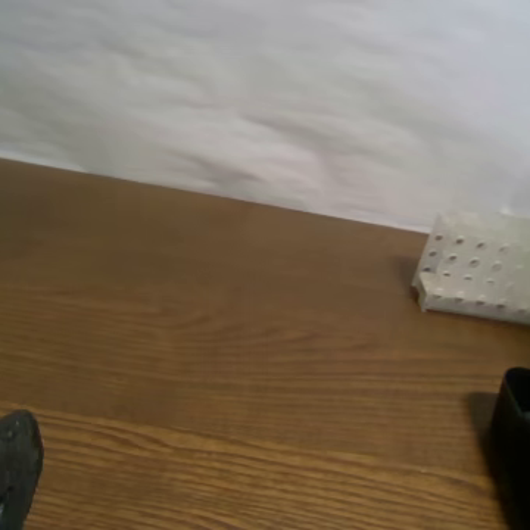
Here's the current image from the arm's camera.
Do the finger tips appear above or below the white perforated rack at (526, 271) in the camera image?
below
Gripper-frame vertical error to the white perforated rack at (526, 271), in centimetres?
down: 13.6
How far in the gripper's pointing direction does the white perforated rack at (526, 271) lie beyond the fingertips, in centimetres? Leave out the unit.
35.4
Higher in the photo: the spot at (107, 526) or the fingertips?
the fingertips
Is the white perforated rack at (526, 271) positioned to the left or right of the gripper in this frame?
right
